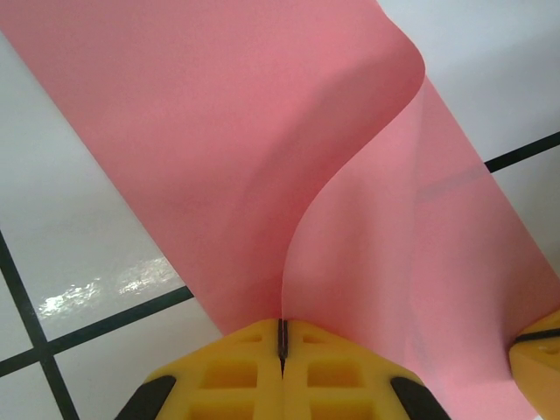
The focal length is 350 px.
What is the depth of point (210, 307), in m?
0.100
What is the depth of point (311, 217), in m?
0.101
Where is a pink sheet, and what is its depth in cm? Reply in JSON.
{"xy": [278, 139], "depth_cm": 10.3}
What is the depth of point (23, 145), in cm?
9.6
